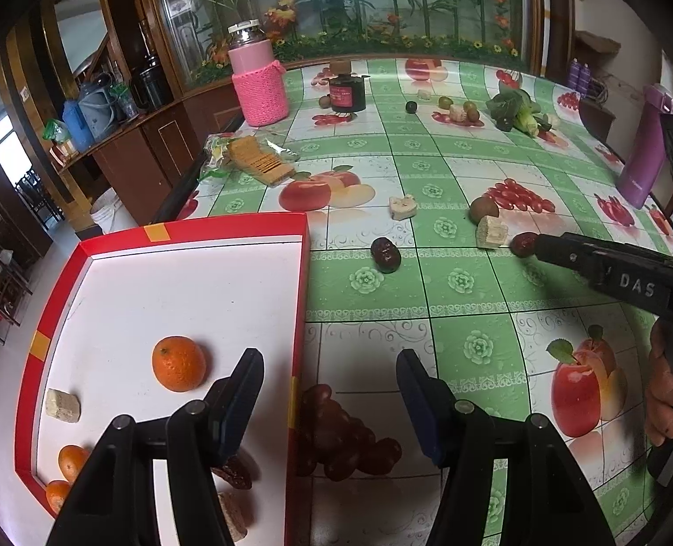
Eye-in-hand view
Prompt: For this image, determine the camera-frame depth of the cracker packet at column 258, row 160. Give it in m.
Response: 0.279 m from the camera.

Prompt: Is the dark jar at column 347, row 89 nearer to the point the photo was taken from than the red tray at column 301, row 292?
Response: No

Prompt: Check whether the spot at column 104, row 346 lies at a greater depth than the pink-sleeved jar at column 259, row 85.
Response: No

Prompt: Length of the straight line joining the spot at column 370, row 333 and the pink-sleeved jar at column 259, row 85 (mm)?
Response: They're about 384 mm apart.

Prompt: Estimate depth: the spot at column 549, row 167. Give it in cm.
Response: The depth is 26.1 cm.

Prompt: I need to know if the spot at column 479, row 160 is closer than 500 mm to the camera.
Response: Yes

